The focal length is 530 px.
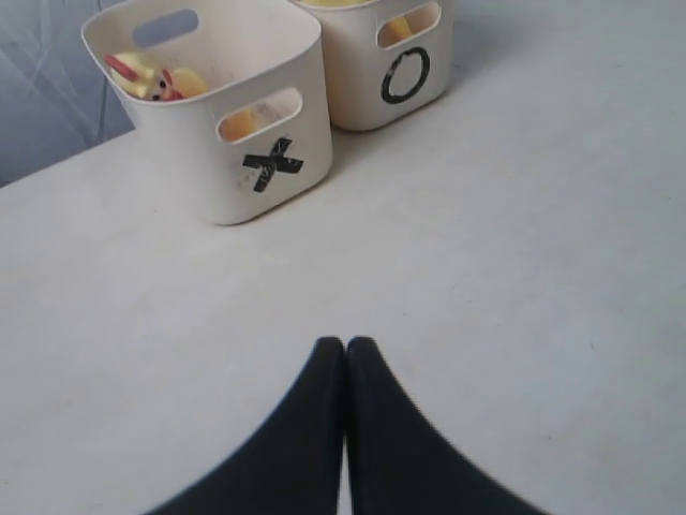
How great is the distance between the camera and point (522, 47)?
2.242ft

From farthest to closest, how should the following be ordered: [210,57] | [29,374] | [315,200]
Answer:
1. [210,57]
2. [315,200]
3. [29,374]

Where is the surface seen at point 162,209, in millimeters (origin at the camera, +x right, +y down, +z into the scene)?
(-185, -24, 546)

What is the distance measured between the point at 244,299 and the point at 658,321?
0.32 meters

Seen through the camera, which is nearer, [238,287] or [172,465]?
[172,465]

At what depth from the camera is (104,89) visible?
0.77 metres

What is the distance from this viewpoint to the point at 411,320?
1.347 ft

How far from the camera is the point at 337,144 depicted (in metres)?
0.59

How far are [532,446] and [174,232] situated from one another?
36.4 centimetres

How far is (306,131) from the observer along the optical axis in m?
0.48

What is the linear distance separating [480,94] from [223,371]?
1.402 feet

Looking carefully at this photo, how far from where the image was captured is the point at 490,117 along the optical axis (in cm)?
58.7

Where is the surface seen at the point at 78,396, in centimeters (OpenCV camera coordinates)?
(-19.8, 12.3, 40.2)

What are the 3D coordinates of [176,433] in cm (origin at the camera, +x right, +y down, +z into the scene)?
(-11.5, 13.9, 37.0)

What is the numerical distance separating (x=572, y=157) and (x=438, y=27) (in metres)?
0.19

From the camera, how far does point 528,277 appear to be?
0.42 metres

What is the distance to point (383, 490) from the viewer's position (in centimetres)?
6.3

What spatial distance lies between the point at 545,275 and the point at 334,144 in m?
0.27

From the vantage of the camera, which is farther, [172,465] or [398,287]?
[398,287]

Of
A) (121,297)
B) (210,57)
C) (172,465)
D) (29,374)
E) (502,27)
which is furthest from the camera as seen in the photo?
(502,27)

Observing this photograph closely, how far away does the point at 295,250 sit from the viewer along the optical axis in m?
0.48

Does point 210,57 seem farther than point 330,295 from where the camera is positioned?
Yes

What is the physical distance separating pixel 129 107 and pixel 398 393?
1.468 feet
